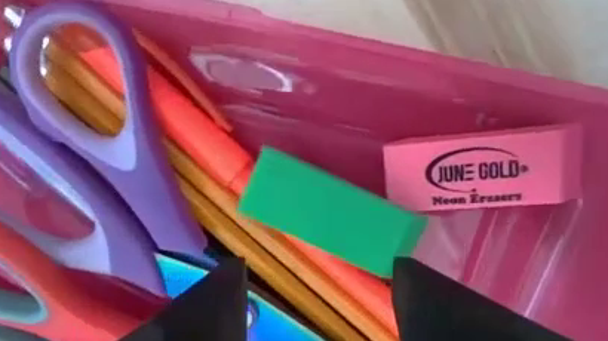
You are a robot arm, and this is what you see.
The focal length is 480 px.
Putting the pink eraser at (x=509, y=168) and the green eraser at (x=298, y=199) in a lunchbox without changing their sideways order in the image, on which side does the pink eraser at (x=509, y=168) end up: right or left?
Right

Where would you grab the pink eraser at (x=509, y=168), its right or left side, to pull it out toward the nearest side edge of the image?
Right

